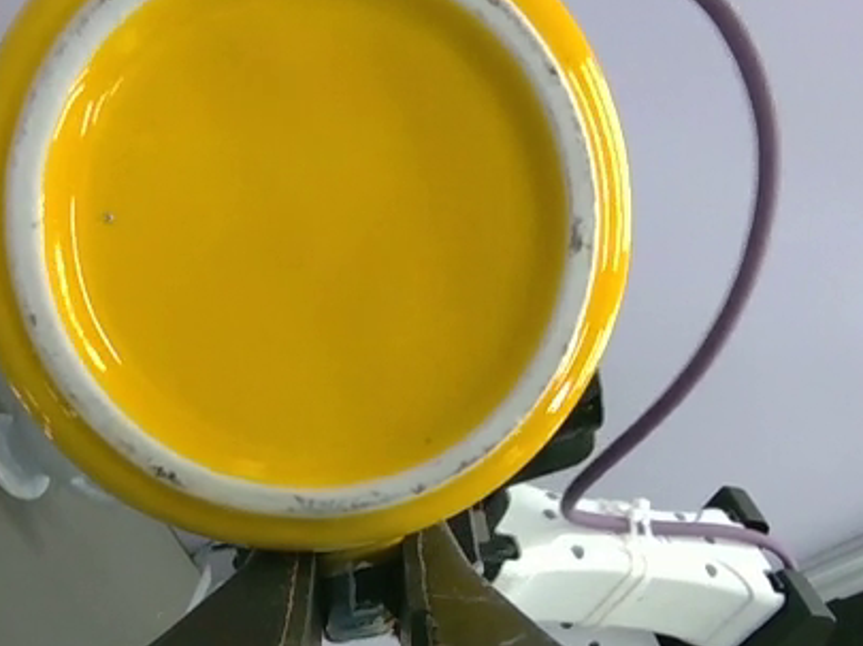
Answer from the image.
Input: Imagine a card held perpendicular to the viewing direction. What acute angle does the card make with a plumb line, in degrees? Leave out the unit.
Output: 5
